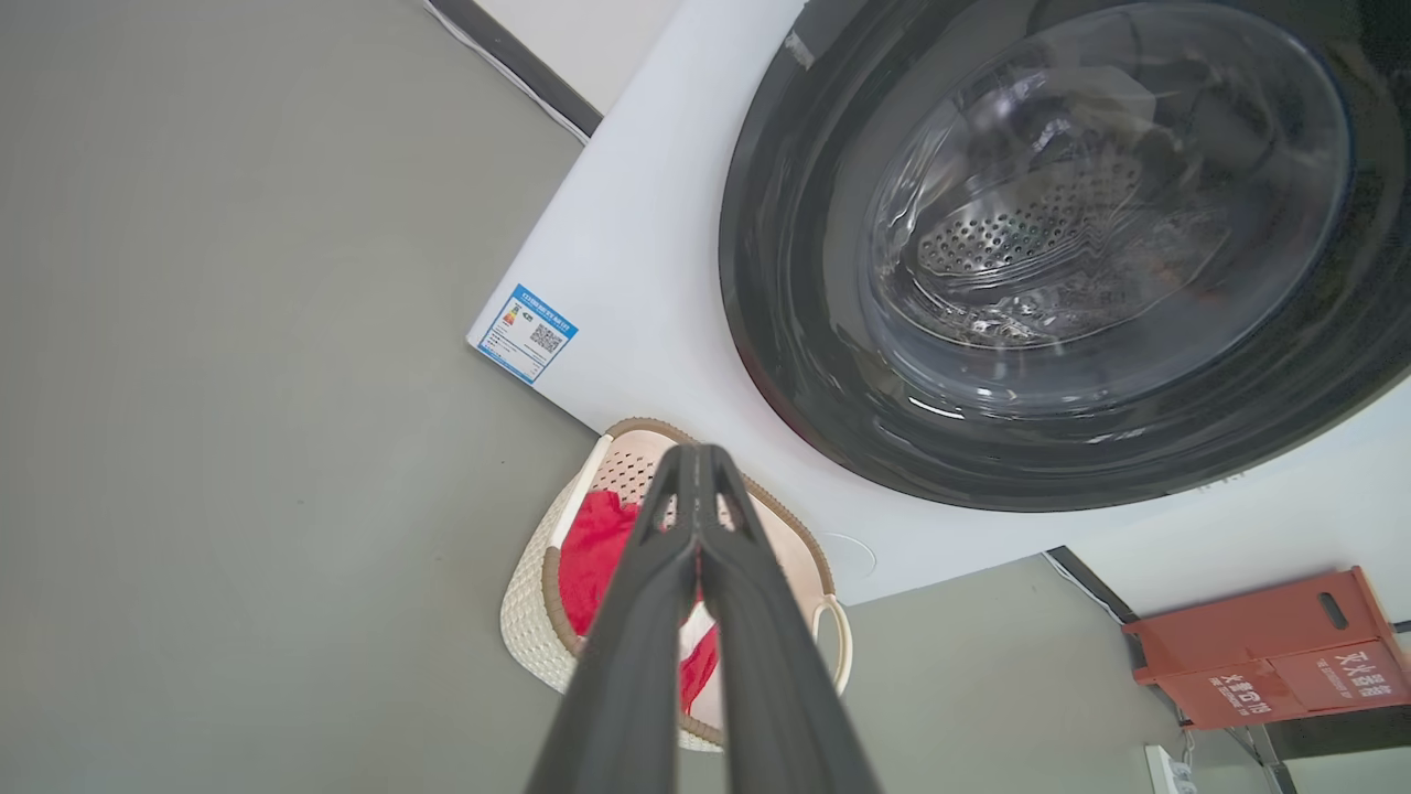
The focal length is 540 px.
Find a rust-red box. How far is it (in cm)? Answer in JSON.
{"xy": [1267, 650], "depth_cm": 103.0}
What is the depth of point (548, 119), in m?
0.847
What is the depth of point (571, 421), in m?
0.600
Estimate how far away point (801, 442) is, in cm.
54.9
